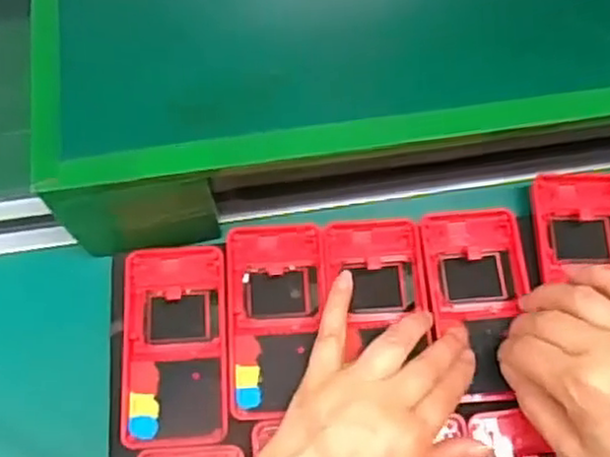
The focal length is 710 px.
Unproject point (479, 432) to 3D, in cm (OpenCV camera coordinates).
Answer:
(10.4, 12.1, 42.1)

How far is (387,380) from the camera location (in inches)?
14.94

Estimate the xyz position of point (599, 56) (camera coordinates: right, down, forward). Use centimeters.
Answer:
(18.1, -10.6, 43.7)

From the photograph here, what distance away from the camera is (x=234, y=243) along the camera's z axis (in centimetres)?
46.1

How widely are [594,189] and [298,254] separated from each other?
0.207m

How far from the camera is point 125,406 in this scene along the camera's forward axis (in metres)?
0.423

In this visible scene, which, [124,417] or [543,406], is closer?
[543,406]

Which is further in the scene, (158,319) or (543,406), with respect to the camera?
(158,319)

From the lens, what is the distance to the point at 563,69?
44.8cm

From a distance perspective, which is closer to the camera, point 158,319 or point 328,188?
point 158,319

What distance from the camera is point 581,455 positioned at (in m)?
0.361

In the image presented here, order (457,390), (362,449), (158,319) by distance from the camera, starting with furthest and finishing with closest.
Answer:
(158,319), (457,390), (362,449)

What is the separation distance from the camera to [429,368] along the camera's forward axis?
39.8cm

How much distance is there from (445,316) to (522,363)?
0.066 m

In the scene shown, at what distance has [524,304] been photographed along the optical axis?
1.402 feet

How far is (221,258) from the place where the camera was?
0.455 meters

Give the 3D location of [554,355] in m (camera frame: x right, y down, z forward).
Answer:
(0.132, 0.067, 0.375)

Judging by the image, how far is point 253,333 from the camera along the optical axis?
1.447ft

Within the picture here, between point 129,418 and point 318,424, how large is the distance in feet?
0.402

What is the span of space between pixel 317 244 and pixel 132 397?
0.148 metres

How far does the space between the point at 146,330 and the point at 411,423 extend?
0.177m

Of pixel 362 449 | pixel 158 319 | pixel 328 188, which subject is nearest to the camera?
pixel 362 449

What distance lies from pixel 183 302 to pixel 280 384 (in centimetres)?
8.2
